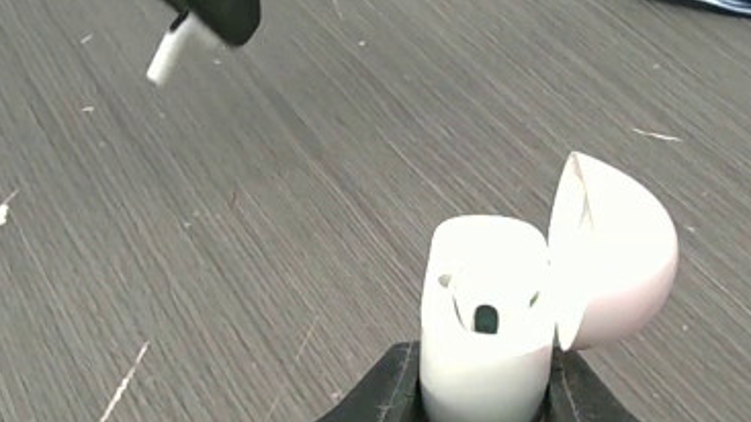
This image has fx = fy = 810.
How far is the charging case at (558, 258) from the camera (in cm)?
12.9
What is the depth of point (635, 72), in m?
0.419
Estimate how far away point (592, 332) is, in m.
0.117
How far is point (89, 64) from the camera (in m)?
0.390
